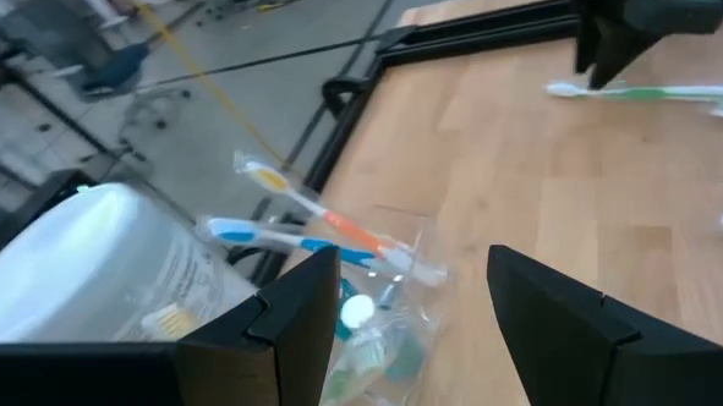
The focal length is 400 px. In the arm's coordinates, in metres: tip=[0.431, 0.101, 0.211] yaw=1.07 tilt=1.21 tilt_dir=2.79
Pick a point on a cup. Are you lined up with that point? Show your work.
Cup: pixel (378, 332)
Spot straight below the gripper: below the picture
Offset right in the picture ≈ -0.034 m
Offset up in the picture ≈ 0.014 m
Picture right, in the arm's axes = (cos(yaw), sin(yaw)) = (cos(1.07), sin(1.07)) = (0.480, 0.877)
Picture up, in the arm's axes = (-sin(yaw), cos(yaw)) = (-0.877, 0.480)
Move = offset right * picture right + offset up * picture up = -0.034 * (0.480, 0.877) + 0.014 * (-0.877, 0.480) = (-0.029, -0.023) m
Target = tip + move = (0.431, 0.101) + (-0.029, -0.023) = (0.402, 0.078) m
Distance to move = sqrt((-0.029)^2 + (-0.023)^2) = 0.037 m
Lined up (within 0.02 m)? 0.037 >= 0.02, so no
